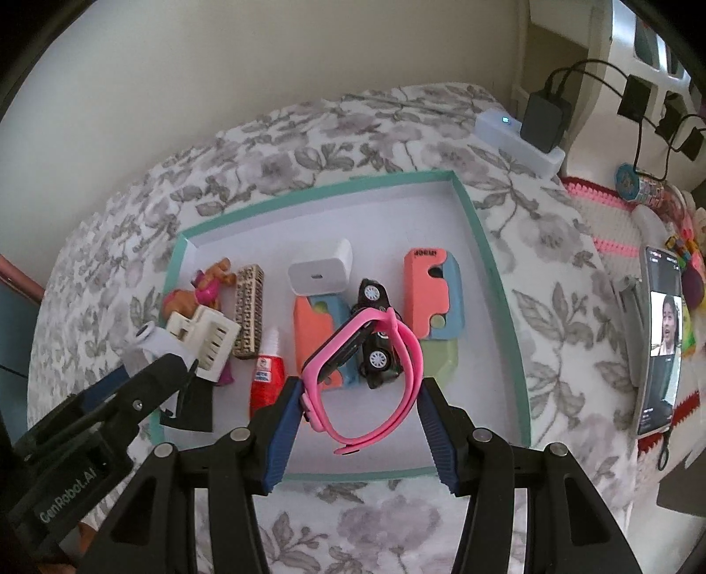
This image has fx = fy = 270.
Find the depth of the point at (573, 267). About 0.187 m.
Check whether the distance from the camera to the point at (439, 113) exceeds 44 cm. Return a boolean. False
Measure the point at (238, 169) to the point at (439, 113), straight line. About 0.280 m.
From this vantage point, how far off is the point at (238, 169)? About 0.289 m.
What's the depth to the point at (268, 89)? About 0.348 m.
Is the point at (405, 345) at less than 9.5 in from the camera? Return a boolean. True
